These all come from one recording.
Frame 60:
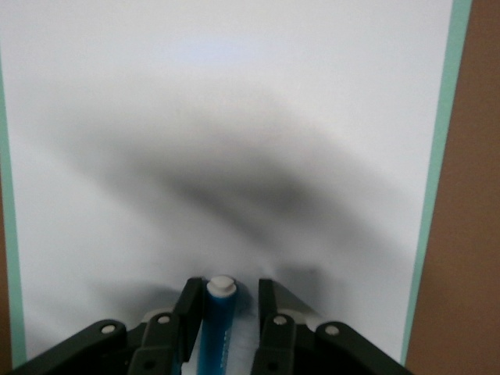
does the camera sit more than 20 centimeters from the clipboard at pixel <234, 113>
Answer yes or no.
No
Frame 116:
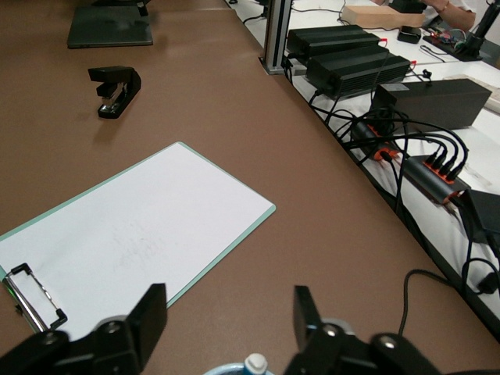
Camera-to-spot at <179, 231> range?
Roughly 40.4 centimeters
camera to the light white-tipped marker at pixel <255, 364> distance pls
Roughly 19.7 centimeters
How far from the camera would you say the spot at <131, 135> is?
Roughly 54.4 centimeters
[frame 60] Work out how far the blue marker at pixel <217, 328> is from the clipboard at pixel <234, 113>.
Roughly 10.8 centimeters
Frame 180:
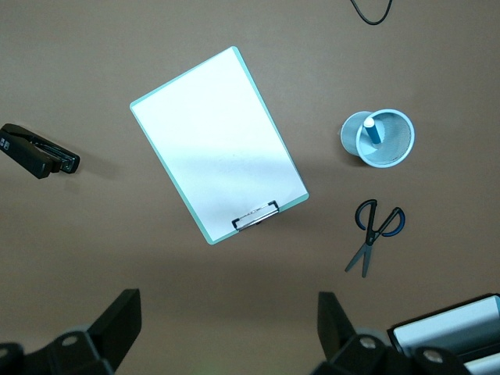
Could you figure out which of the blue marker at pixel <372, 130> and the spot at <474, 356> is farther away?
The spot at <474, 356>
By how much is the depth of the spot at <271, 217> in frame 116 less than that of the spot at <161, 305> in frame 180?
20.8 centimeters
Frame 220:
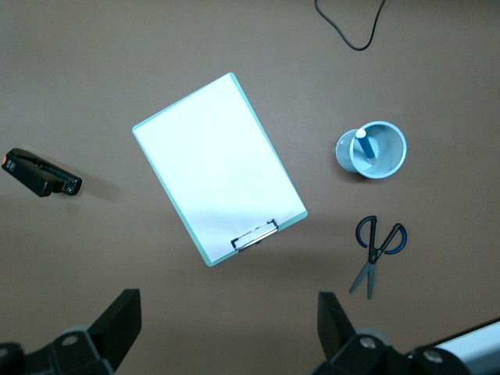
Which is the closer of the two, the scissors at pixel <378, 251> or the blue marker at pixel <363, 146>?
The blue marker
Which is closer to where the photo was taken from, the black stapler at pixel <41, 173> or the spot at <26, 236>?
The black stapler at pixel <41, 173>
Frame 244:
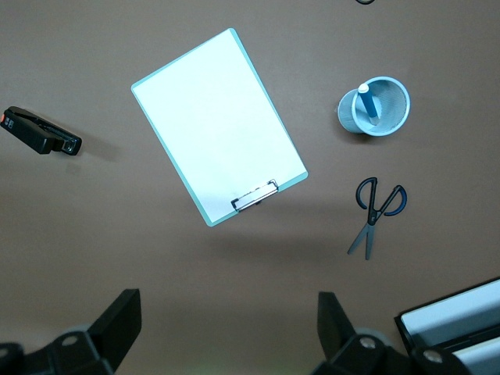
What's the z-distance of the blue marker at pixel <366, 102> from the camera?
Roughly 48.2 centimeters
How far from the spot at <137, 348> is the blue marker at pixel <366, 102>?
Roughly 67.0 centimeters
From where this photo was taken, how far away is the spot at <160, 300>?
Roughly 63.3 centimeters
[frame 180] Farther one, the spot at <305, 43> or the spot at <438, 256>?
The spot at <438, 256>
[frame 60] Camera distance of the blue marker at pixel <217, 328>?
Roughly 15.2 centimeters
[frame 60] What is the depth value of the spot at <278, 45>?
Roughly 14.2 centimeters
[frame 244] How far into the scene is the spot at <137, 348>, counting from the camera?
Roughly 65.2 centimeters
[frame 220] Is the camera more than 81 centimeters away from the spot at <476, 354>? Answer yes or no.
No
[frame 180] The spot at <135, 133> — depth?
Roughly 56.7 centimeters
